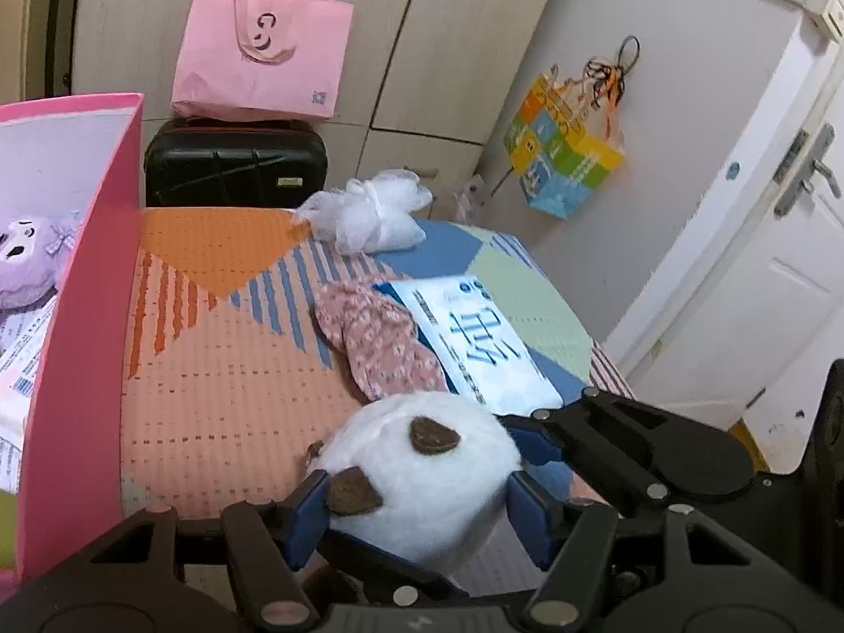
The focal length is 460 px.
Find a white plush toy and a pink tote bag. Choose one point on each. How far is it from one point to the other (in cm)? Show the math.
White plush toy: at (419, 466), depth ≈ 14.2 cm
Pink tote bag: at (258, 55), depth ≈ 65.1 cm
Gap across the image ≈ 66.9 cm
Depth gap = 65.1 - 14.2 = 50.9 cm
Distance = √(gap across the image² + depth gap²) = √(66.9² + 50.9²) = 84.1 cm
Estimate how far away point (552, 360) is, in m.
0.335
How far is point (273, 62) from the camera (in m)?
0.668
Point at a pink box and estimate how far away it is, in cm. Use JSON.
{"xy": [50, 155], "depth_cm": 20.2}
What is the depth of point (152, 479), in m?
0.181
